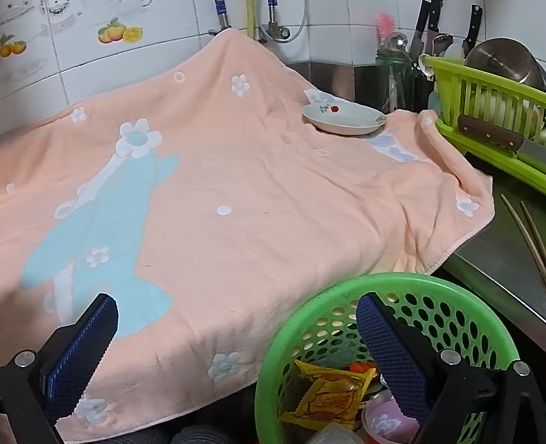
greater camera distance (pixel 310,231, pixel 180,61): pixel 180,61
depth at pixel 271,123: 0.58 m
pixel 316,44 depth: 0.72 m
pixel 422,277 camera range: 0.31 m
